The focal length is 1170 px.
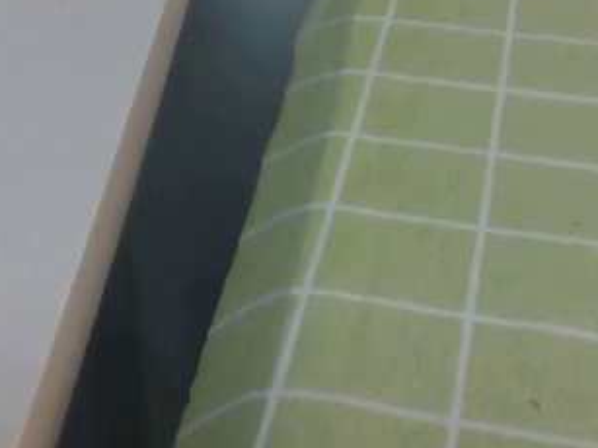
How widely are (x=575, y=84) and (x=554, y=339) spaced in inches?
5.20

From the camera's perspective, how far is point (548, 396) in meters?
0.315

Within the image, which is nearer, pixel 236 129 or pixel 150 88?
pixel 150 88

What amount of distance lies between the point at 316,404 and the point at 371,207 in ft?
0.274

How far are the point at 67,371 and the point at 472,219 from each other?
0.132m

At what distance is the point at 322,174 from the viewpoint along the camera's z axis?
15.29 inches

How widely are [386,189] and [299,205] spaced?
0.029m

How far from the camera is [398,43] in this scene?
0.450 meters

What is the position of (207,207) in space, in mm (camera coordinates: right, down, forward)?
(-57, -10, 731)

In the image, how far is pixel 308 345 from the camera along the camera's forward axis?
12.90 inches

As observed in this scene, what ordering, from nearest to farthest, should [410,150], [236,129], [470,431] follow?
[470,431], [410,150], [236,129]

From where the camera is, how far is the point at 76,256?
37.3cm

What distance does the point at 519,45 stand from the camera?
1.473 feet

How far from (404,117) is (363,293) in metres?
0.091

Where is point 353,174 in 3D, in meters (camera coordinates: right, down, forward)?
(0.018, -0.016, 0.387)

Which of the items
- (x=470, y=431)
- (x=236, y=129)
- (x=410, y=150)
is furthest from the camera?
(x=236, y=129)

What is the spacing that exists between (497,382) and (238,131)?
392 mm

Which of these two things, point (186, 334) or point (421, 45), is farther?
point (186, 334)

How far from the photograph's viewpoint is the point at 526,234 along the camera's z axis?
1.196 feet

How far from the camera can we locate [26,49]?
46.5 cm

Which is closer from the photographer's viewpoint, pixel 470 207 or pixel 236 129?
pixel 470 207

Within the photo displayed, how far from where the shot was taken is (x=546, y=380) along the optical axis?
1.046 feet

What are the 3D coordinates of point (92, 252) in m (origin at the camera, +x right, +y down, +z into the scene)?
(-0.066, 0.009, 0.381)
